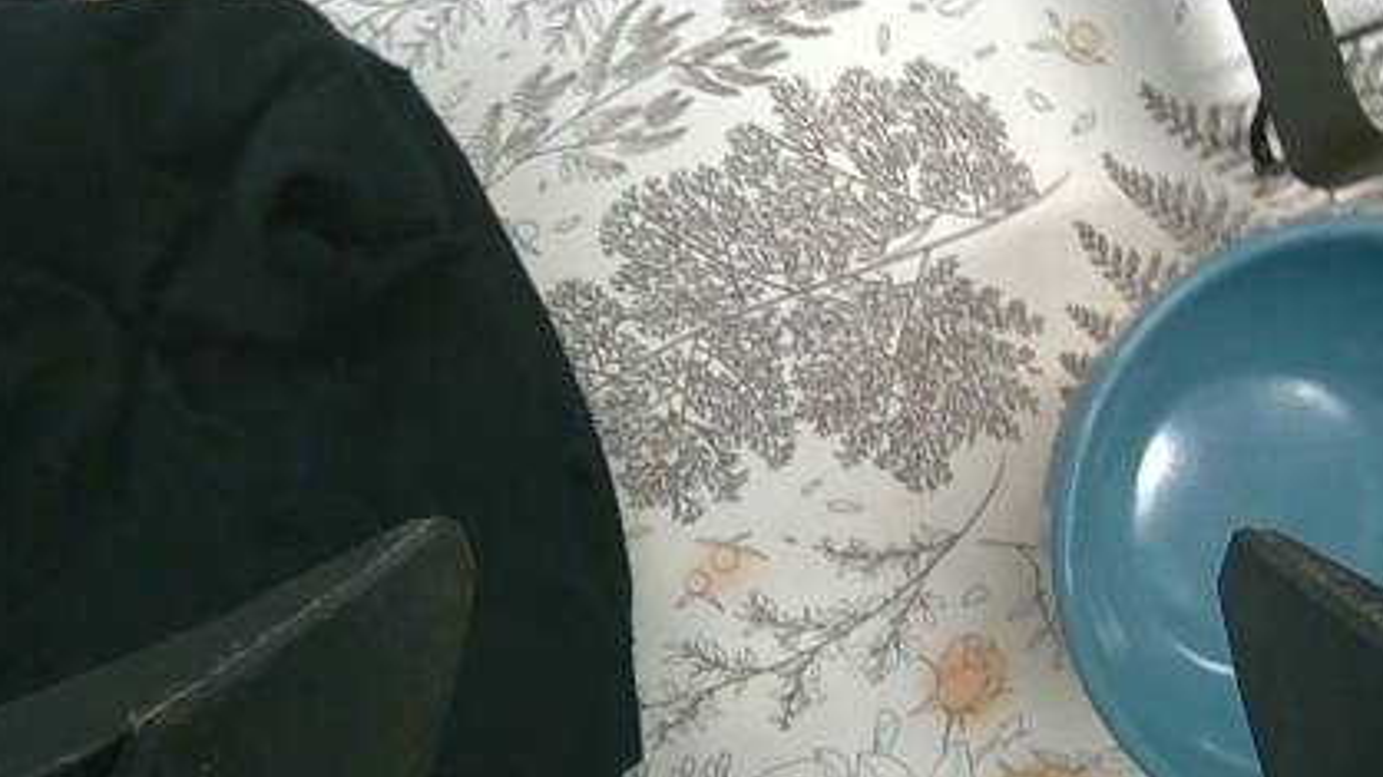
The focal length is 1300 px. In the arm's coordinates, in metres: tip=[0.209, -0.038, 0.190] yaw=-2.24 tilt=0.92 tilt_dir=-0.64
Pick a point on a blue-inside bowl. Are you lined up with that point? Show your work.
Blue-inside bowl: at (1361, 385)
Spot straight below the gripper: (874, 496)
Gap right in the picture: about 0.103 m
Gap up in the picture: about 0.025 m
Picture right, in the arm's axes = (cos(yaw), sin(yaw)) = (cos(-2.24), sin(-2.24)) = (-0.620, -0.784)
Picture up, in the arm's axes = (-sin(yaw), cos(yaw)) = (0.784, -0.620)
Move = gap right * picture right + gap up * picture up = 0.103 * (-0.620, -0.784) + 0.025 * (0.784, -0.620) = (-0.044, -0.096) m
Goal = tip + move = (0.209, -0.038) + (-0.044, -0.096) = (0.165, -0.134) m
Distance to move = sqrt((-0.044)^2 + (-0.096)^2) = 0.106 m
Lined up (within 0.02 m)? 0.106 >= 0.02, so no
